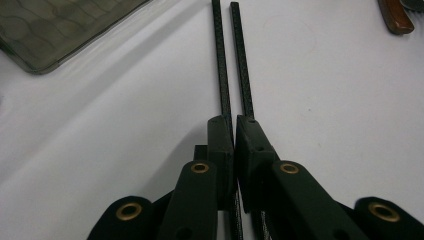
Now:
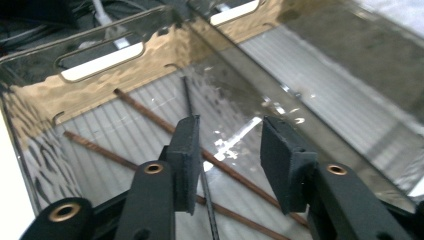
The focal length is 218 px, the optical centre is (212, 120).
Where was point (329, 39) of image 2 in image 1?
out of view
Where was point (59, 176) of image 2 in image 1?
out of view
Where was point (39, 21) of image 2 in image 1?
out of view
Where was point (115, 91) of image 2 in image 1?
out of view
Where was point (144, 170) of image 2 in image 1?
on the gripper
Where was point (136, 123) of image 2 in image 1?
out of view
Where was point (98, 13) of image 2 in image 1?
out of view
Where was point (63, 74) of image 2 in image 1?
out of view
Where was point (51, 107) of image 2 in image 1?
out of view
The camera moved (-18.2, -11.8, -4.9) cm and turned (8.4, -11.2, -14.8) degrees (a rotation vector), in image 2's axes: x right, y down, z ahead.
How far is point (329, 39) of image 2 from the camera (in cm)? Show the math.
Match in image 1: out of view, so can't triangulate
Depth by eye ~ 27.9 cm
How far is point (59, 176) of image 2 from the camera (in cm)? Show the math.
Match in image 1: out of view, so can't triangulate
Depth by eye ~ 16.2 cm
